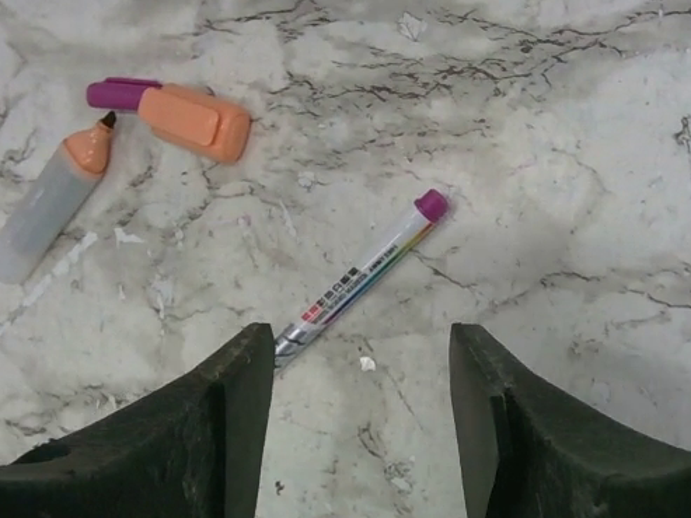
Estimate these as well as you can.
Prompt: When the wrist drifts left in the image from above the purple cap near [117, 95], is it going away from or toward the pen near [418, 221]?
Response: away from

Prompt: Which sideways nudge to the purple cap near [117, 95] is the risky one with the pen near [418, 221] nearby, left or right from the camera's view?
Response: right

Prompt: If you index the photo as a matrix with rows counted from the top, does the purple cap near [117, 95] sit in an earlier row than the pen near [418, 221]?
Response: yes

